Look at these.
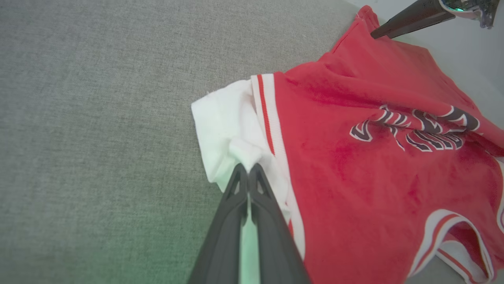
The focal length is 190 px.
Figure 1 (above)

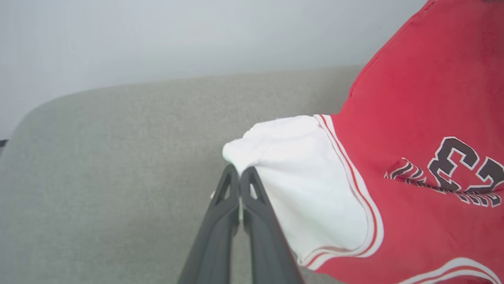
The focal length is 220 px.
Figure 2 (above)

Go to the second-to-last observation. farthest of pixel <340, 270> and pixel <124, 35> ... pixel <124, 35>
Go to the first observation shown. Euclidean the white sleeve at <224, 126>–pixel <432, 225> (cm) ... 17
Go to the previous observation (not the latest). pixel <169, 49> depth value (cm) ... 14
